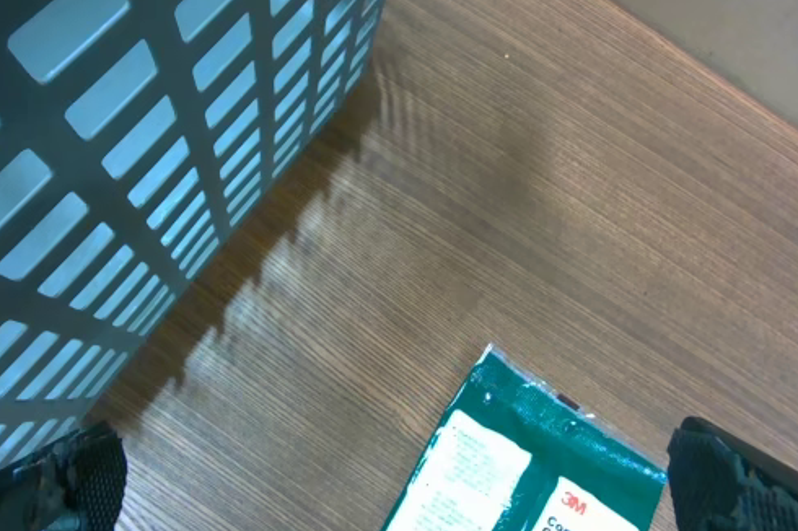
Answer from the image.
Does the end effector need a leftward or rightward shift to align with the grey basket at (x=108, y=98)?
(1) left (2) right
1
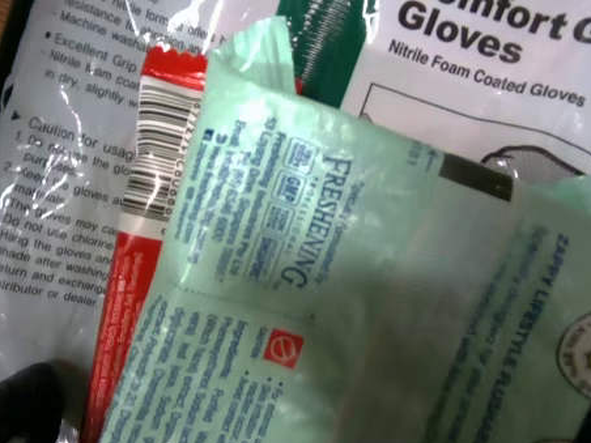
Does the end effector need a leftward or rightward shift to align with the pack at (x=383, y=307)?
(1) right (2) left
1
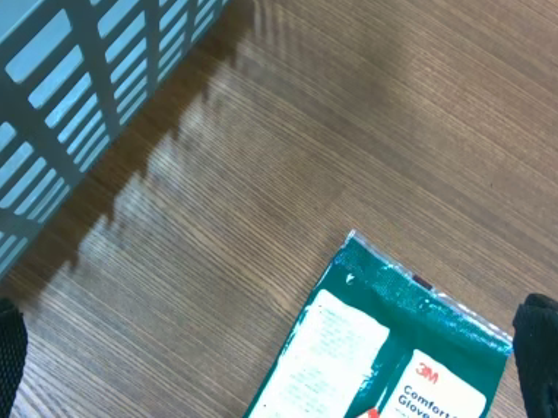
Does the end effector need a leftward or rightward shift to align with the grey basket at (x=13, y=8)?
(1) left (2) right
1
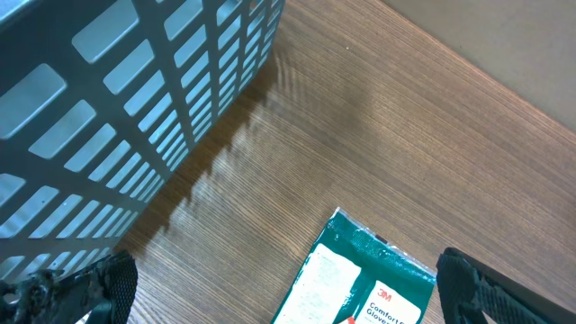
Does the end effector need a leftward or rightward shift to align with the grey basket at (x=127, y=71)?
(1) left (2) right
1
